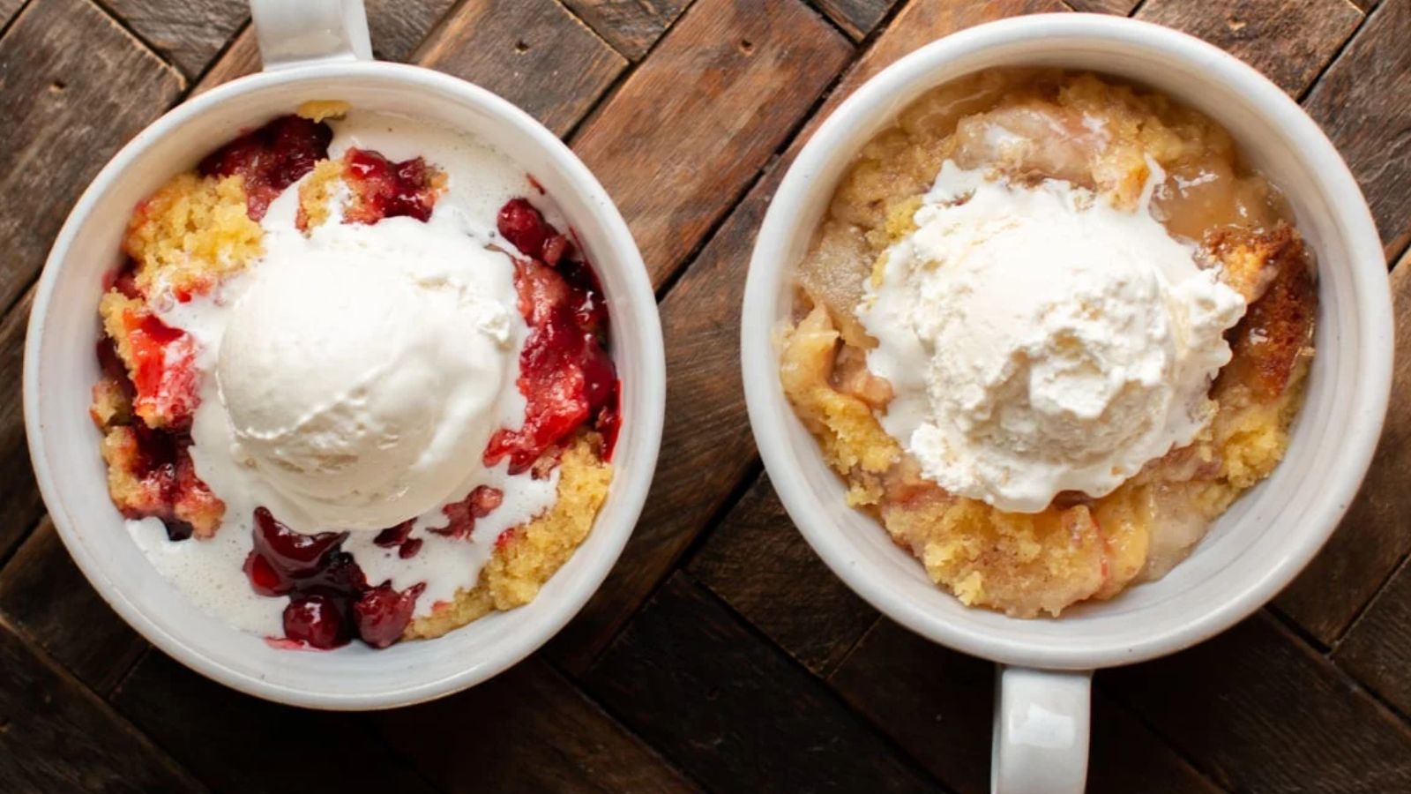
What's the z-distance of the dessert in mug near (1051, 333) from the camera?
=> Its depth is about 0.341 meters.
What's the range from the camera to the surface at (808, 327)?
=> 0.366 meters or so.
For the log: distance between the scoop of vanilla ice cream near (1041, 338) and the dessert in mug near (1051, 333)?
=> roughly 0.002 meters
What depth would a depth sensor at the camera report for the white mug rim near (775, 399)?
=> 0.361 meters from the camera.
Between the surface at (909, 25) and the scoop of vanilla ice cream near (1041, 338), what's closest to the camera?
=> The closer one is the scoop of vanilla ice cream near (1041, 338).
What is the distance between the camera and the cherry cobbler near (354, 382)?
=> Estimated at 0.345 meters.
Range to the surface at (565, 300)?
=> Around 0.373 meters.
